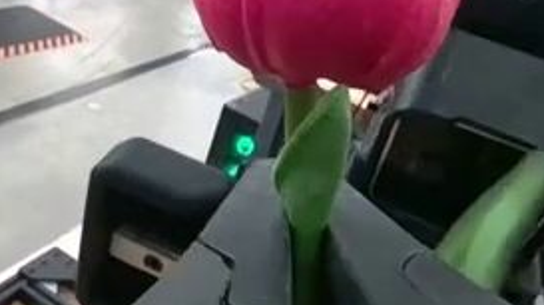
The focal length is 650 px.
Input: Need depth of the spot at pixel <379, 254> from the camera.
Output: 7.5 cm
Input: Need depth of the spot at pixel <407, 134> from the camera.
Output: 17.3 cm
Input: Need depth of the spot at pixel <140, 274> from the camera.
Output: 19.6 cm
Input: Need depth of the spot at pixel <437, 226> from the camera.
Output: 19.0 cm
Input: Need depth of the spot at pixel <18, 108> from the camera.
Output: 282.6 cm
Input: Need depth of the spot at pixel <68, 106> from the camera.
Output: 298.5 cm
